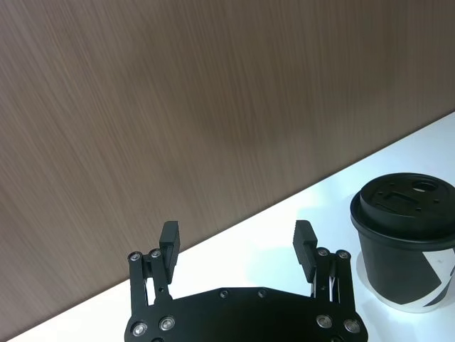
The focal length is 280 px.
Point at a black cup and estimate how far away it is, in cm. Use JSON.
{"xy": [403, 211], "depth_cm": 21.7}
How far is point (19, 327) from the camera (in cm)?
35.3
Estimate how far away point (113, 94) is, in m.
0.32
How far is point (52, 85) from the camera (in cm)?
29.3
